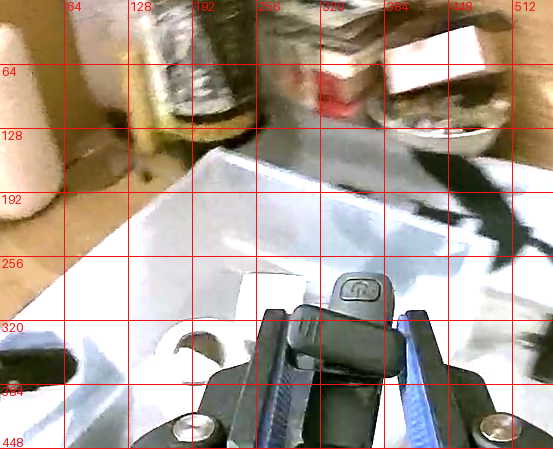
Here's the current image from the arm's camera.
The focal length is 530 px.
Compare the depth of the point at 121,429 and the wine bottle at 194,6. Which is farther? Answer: the wine bottle at 194,6
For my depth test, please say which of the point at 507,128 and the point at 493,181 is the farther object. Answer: the point at 507,128
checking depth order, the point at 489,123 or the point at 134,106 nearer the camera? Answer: the point at 489,123
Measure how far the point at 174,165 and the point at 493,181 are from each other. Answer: 11 inches
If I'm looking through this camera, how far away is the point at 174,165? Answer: 18 inches
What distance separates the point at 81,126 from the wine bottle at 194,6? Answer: 10 inches
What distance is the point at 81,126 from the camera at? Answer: 20 inches
